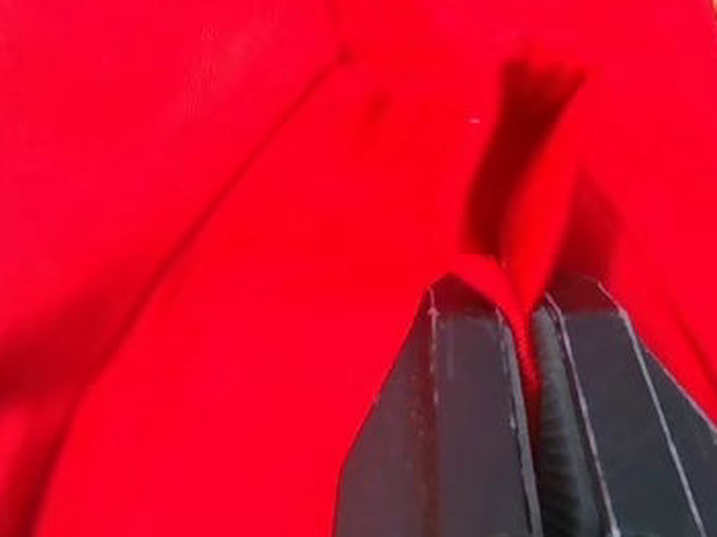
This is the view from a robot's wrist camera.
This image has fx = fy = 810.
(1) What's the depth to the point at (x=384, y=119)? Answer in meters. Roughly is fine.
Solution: approximately 0.12 meters
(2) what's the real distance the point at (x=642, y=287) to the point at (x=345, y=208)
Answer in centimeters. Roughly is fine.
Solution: approximately 4 centimeters
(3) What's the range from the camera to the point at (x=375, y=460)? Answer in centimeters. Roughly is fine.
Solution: approximately 7 centimeters
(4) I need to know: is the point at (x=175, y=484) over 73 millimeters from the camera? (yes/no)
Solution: yes
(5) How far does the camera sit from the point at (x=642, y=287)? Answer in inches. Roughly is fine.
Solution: approximately 4 inches
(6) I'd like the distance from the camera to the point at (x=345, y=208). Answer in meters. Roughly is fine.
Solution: approximately 0.11 meters
